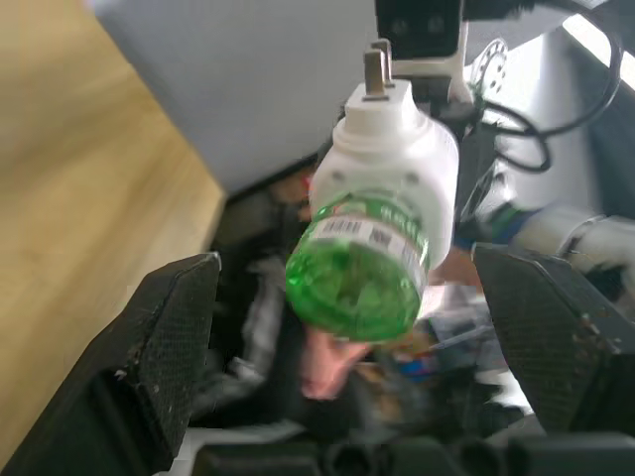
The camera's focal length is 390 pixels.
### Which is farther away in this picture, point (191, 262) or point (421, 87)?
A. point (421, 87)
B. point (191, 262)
A

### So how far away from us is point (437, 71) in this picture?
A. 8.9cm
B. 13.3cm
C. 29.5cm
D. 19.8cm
D

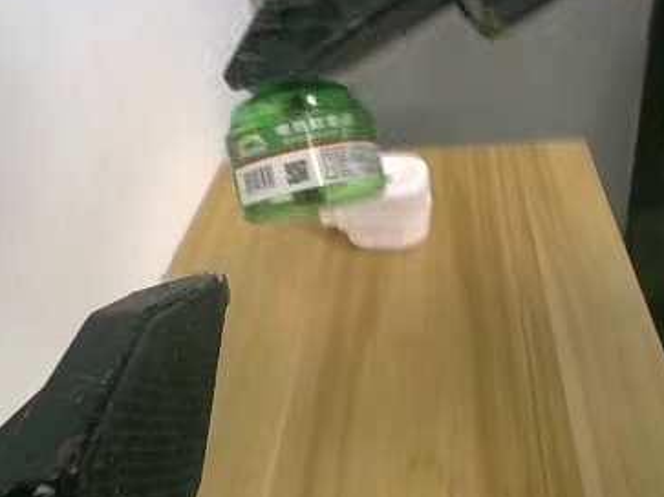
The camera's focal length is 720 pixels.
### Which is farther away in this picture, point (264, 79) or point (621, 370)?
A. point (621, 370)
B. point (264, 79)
A

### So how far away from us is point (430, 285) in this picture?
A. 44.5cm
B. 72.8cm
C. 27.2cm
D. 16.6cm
A

